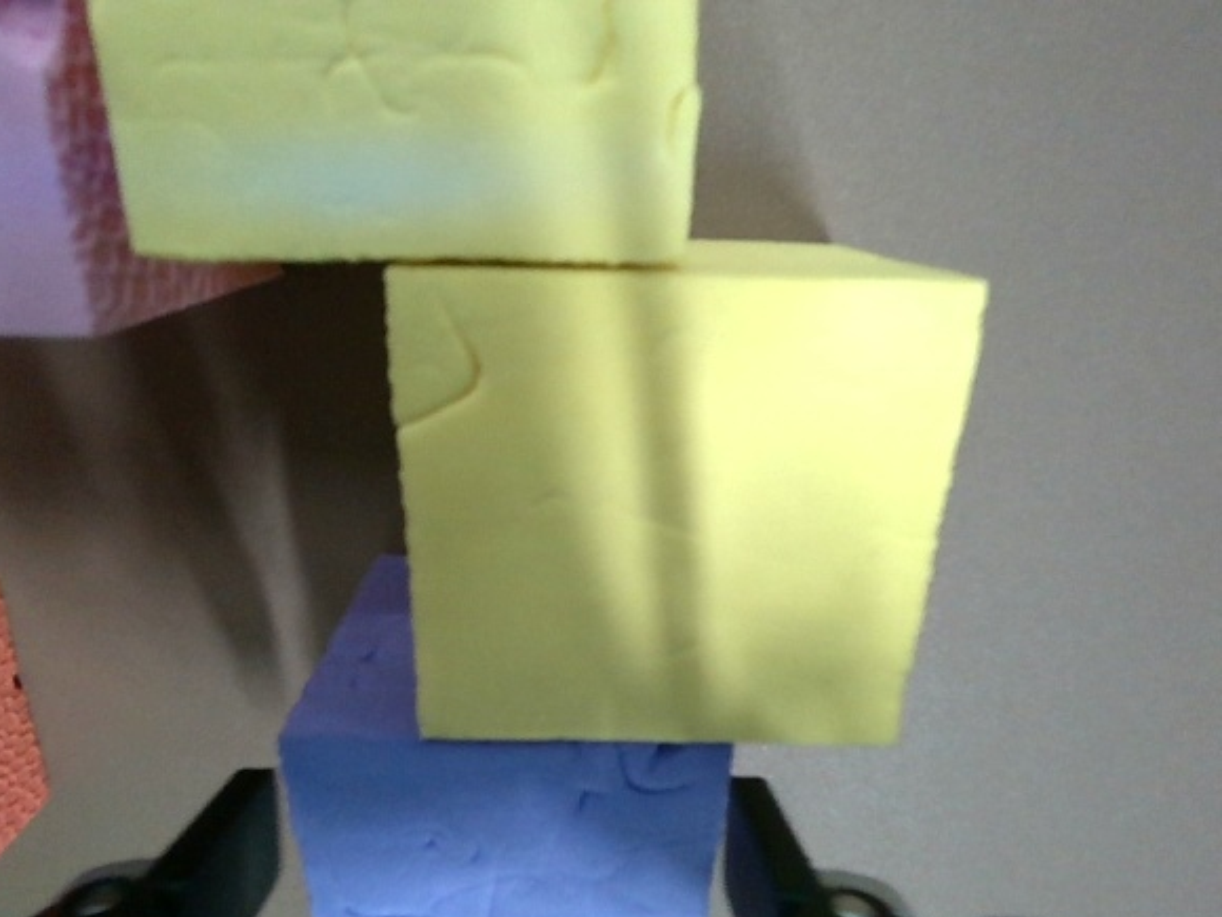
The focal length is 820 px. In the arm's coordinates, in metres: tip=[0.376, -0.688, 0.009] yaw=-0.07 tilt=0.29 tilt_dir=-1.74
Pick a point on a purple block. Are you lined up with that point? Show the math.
Purple block: pixel (508, 865)
Spot straight below the gripper: (503, 823)
Offset right in the picture: about 0.006 m
Offset up in the picture: about 0.028 m, ignoring height (the point only appears below the landing spot because of the viewpoint)
Picture right, in the arm's axes = (cos(yaw), sin(yaw)) = (cos(-0.07), sin(-0.07)) = (0.998, -0.070)
Picture up, in the arm's axes = (-sin(yaw), cos(yaw)) = (0.070, 0.998)
Move = offset right * picture right + offset up * picture up = 0.006 * (0.998, -0.070) + 0.028 * (0.070, 0.998) = (0.008, 0.028) m
Goal = tip + move = (0.376, -0.688) + (0.008, 0.028) = (0.384, -0.660) m
Length of the move = sqrt(0.008^2 + 0.028^2) = 0.029 m
Lined up (within 0.02 m)? 0.029 >= 0.02, so no
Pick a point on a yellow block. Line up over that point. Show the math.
Yellow block: pixel (675, 509)
Spot straight below the gripper: (503, 823)
Offset right in the picture: about 0.027 m
Offset up in the picture: about 0.084 m
Picture right, in the arm's axes = (cos(yaw), sin(yaw)) = (cos(-0.07), sin(-0.07)) = (0.998, -0.070)
Picture up, in the arm's axes = (-sin(yaw), cos(yaw)) = (0.070, 0.998)
Move = offset right * picture right + offset up * picture up = 0.027 * (0.998, -0.070) + 0.084 * (0.070, 0.998) = (0.033, 0.082) m
Goal = tip + move = (0.376, -0.688) + (0.033, 0.082) = (0.409, -0.606) m
Length of the move = sqrt(0.033^2 + 0.082^2) = 0.088 m
Lined up already (within 0.02 m)? 0.088 >= 0.02, so no
